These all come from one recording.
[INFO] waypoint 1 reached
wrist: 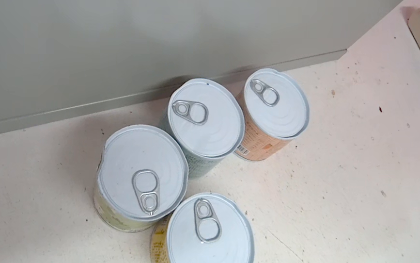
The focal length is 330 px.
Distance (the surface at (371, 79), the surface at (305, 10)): 23.5cm
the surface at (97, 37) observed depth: 22.8cm
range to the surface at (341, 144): 43.3cm
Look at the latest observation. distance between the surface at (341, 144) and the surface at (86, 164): 31.3cm
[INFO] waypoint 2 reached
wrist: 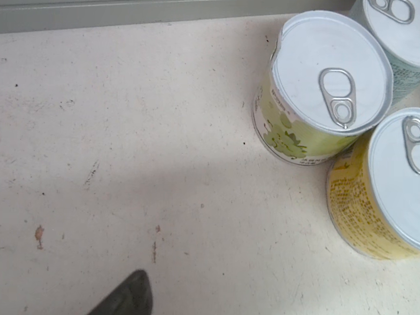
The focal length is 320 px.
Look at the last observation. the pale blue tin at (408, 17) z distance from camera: 18.0cm
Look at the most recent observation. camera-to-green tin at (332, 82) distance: 16.6cm
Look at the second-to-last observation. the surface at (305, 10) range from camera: 32.5cm
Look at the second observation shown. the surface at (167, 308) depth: 19.5cm
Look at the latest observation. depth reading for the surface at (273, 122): 18.6cm
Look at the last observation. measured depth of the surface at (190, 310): 19.4cm
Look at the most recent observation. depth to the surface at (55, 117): 21.9cm
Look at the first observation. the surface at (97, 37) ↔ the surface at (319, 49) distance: 30.3cm
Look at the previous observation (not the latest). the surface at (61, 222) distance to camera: 27.4cm
